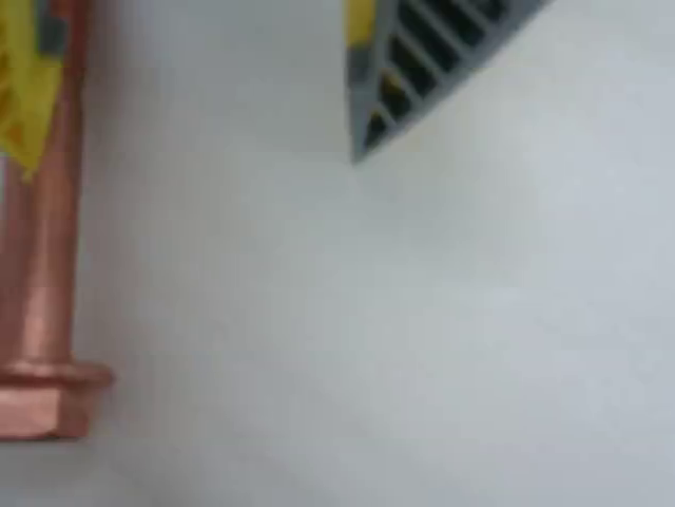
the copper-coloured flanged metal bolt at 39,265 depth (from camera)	108 millimetres
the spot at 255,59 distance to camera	129 millimetres
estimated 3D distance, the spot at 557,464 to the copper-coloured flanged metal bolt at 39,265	156 millimetres
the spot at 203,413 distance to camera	129 millimetres
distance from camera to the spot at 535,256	148 millimetres
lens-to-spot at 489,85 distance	143 millimetres
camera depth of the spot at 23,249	107 millimetres
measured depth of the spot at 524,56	145 millimetres
